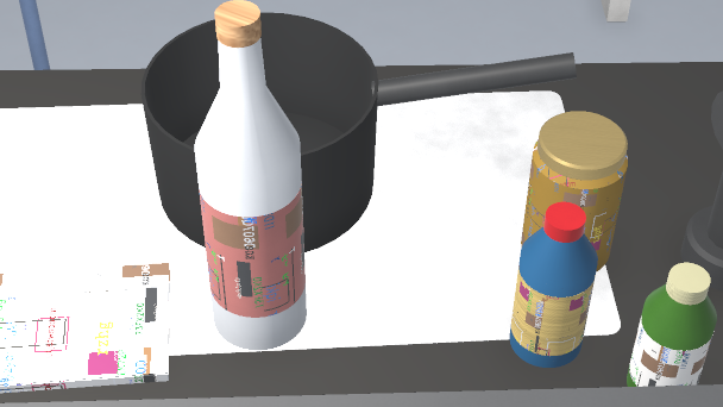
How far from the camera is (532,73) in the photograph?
1.089 metres

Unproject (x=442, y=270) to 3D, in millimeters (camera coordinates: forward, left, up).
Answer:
(1108, -70, -57)

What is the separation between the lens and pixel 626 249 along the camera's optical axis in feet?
3.701

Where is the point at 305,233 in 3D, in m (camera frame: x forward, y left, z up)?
(1.106, 0.048, -0.026)

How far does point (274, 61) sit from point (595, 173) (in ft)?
1.136

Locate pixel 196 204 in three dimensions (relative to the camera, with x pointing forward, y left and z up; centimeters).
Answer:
(109.1, 13.7, -0.1)

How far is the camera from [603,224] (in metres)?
1.058

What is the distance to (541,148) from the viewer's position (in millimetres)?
1031

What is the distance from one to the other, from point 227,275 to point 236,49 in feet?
0.659

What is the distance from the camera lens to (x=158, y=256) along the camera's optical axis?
1.119m

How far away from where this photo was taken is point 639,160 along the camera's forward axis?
1212 millimetres

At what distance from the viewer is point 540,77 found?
1.090 meters

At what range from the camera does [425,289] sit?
109.3 cm

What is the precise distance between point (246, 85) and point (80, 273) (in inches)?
11.56

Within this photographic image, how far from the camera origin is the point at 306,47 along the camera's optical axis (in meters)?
1.193
